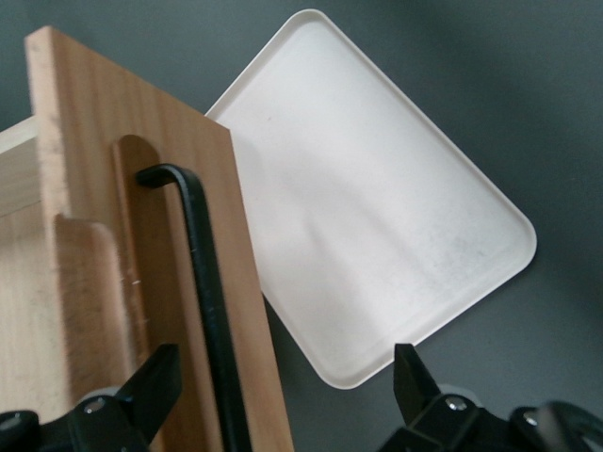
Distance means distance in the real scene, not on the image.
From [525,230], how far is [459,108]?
0.137m

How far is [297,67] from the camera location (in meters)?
0.443

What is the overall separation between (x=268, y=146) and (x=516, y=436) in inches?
16.21

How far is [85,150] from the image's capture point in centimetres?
15.6

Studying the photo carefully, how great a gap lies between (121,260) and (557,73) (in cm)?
39.6

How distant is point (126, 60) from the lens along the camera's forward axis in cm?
55.7

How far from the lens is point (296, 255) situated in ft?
1.433

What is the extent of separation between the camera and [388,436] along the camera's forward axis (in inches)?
15.33

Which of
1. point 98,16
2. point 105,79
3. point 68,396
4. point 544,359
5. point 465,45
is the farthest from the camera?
point 98,16

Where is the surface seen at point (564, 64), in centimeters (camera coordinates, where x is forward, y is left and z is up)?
(33.4, -24.1, 15.1)

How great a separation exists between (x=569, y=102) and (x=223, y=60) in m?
0.401

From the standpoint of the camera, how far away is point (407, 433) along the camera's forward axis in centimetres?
7.7

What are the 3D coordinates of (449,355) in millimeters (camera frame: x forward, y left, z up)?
(368, -147, -132)

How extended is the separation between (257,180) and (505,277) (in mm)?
298

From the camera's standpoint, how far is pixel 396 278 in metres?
0.390

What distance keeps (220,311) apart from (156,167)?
7.4 cm

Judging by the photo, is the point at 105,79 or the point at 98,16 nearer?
the point at 105,79

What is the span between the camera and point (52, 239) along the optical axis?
0.138 metres

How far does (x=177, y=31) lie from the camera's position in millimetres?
519

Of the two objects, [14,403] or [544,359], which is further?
[544,359]

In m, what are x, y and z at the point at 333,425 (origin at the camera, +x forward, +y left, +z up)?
(0.414, -0.031, -0.229)

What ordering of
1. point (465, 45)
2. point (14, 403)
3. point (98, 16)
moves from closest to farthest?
point (14, 403), point (465, 45), point (98, 16)
